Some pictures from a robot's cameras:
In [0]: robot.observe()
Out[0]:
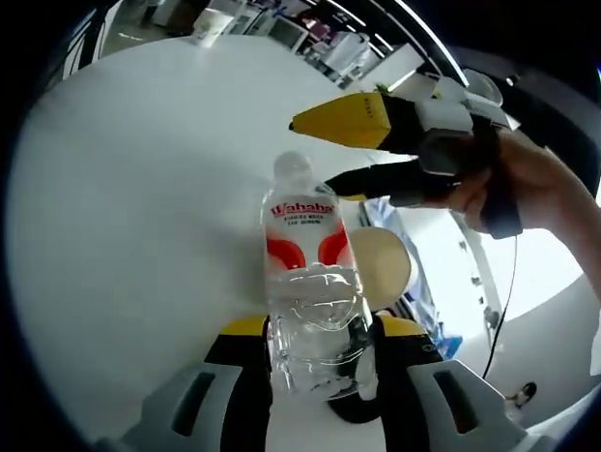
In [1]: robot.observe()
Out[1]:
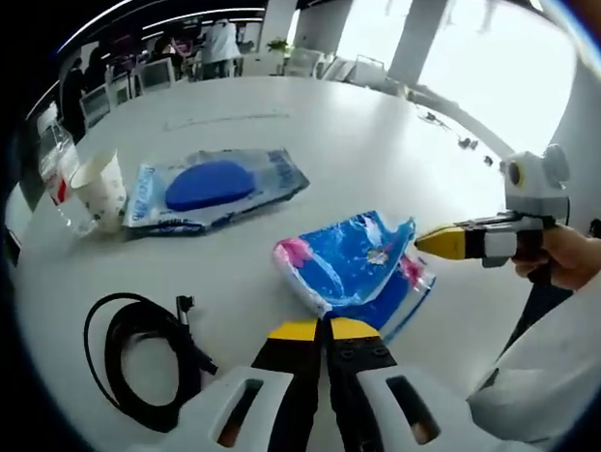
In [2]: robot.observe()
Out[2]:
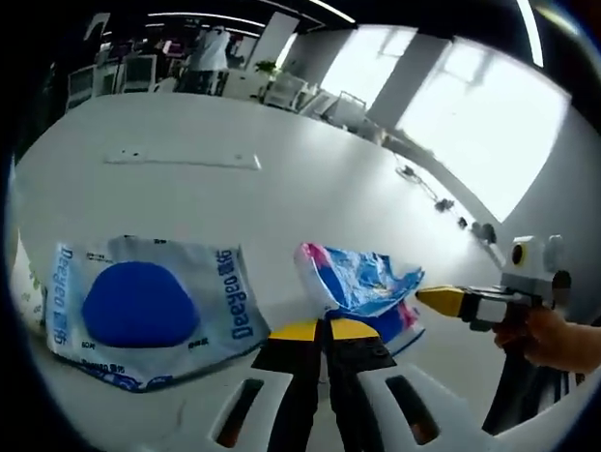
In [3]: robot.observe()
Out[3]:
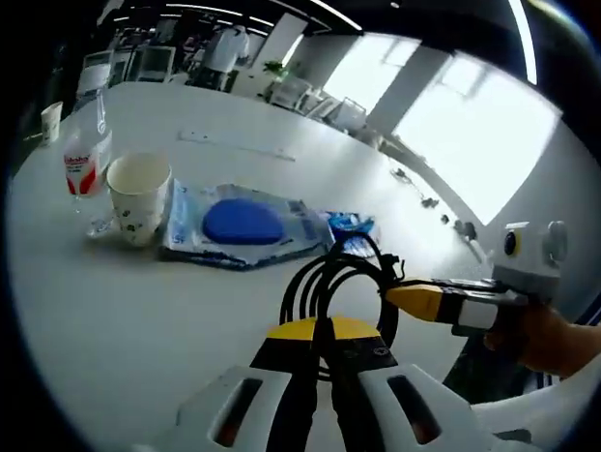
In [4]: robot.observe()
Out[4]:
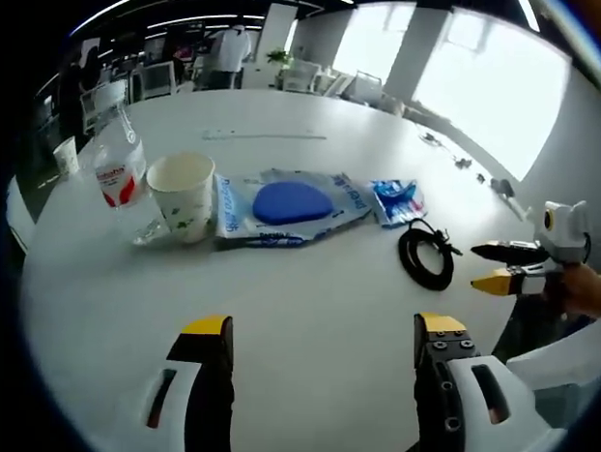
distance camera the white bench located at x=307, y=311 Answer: Roughly 184 millimeters.
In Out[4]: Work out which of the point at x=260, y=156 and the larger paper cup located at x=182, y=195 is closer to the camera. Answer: Going with the larger paper cup located at x=182, y=195.
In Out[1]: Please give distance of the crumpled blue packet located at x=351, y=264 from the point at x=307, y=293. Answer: Looks like 50 millimeters.
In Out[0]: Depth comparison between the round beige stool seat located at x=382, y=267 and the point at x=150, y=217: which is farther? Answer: The more distant is the round beige stool seat located at x=382, y=267.
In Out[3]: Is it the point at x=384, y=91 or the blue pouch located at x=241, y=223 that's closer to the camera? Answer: The blue pouch located at x=241, y=223 is closest.
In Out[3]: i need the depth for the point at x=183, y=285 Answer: Somewhere near 177 millimeters.
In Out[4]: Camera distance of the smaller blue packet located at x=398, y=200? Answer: The camera is 331 millimeters from the smaller blue packet located at x=398, y=200.
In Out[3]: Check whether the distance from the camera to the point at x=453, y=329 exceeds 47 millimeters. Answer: Yes.
